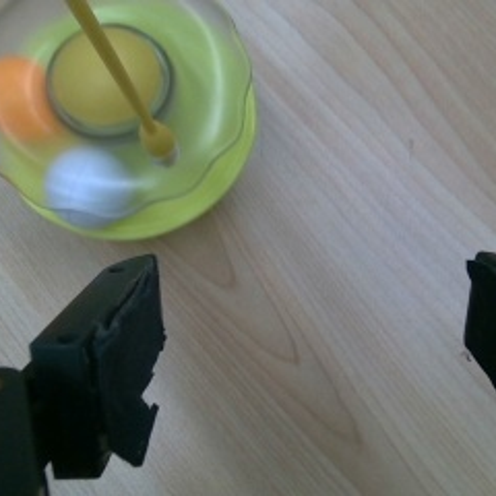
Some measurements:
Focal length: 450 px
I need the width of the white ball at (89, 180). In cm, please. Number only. 2.5
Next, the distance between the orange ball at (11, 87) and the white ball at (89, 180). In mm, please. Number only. 35
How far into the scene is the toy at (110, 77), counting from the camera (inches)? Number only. 5.1
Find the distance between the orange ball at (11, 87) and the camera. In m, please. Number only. 0.130
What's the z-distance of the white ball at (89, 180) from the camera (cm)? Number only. 13.3
